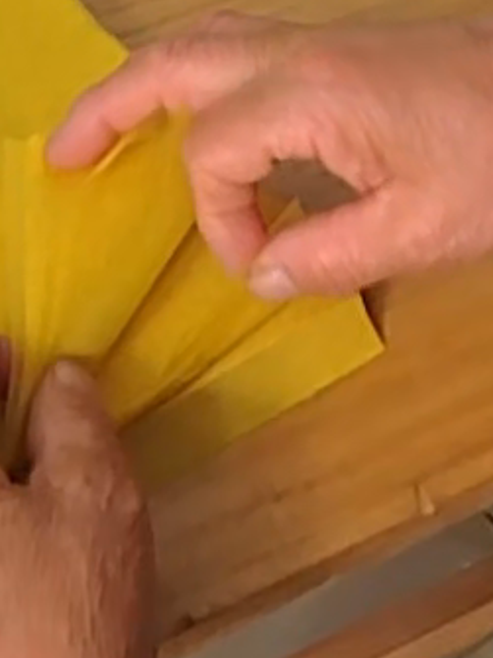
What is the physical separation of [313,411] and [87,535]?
10.5cm

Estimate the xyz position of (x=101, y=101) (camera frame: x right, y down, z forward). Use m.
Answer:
(-0.041, -0.064, 0.331)

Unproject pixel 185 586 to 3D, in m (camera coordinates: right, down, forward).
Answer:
(-0.016, 0.064, 0.317)

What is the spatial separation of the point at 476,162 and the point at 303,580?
11.5cm

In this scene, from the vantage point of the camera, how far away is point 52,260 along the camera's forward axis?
32.1 cm

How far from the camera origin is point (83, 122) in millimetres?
335

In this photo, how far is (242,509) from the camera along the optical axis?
0.329 meters

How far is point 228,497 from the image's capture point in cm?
33.2

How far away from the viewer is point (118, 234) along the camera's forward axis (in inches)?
12.98

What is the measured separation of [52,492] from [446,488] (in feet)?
0.382

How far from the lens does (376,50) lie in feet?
0.979

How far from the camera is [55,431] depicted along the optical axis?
290 millimetres

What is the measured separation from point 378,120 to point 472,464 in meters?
0.100

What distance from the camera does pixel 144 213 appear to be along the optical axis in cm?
33.4

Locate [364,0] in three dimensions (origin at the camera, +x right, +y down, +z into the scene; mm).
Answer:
(46, -126, 454)

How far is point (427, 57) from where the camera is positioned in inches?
11.68

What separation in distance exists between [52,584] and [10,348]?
80 millimetres
